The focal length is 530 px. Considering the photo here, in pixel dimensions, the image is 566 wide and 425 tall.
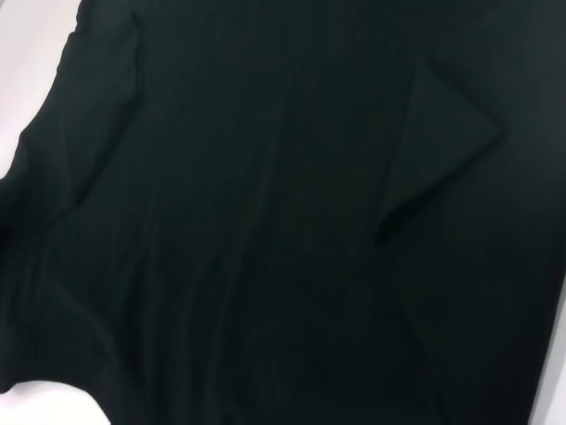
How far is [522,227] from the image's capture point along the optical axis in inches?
9.11

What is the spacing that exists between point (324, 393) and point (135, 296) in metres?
0.155

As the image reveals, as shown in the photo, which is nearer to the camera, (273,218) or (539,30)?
(539,30)

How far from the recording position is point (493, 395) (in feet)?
0.702

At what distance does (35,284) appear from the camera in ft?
1.381

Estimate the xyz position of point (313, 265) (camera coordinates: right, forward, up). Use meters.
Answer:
(0.013, 0.281, -0.027)

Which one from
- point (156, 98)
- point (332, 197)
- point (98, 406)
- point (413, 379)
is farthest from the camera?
point (156, 98)

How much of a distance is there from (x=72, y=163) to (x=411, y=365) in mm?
344

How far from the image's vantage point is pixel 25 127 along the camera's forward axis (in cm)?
54.1

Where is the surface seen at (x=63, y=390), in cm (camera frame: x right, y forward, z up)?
(-14.9, 35.8, -11.7)

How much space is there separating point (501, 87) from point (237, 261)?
167 mm

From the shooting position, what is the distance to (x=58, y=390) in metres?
0.359

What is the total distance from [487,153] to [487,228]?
0.122 feet

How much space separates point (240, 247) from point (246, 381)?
7.7 cm

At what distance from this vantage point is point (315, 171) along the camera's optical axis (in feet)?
0.999

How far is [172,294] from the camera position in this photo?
33.2cm

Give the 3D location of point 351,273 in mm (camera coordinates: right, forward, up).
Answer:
(32, 267, -29)

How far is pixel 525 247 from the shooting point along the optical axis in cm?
22.8

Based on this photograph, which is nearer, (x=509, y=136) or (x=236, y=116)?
(x=509, y=136)

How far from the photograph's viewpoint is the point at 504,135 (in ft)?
0.819

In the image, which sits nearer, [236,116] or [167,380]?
[167,380]

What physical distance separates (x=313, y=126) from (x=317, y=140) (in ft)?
0.037

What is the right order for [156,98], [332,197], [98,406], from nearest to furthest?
1. [332,197]
2. [98,406]
3. [156,98]
